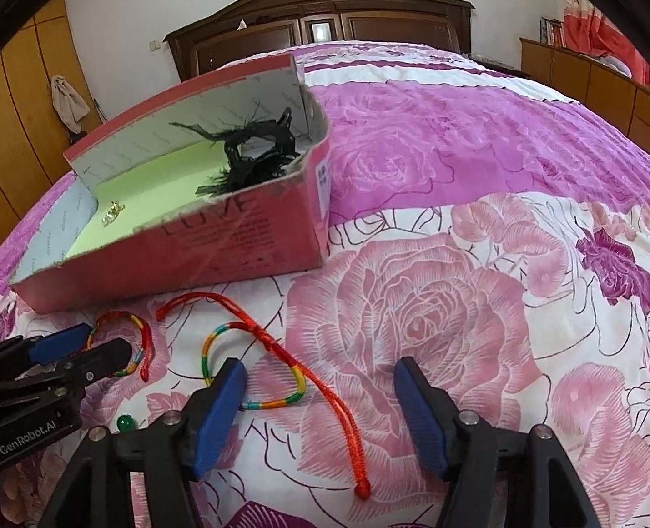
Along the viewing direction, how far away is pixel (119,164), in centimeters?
22.8 cm or so.
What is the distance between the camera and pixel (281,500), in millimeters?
Somewhere near 62 mm.
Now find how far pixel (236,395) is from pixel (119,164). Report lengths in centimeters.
28.5 cm
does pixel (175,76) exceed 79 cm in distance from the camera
yes
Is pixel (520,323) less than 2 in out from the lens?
no
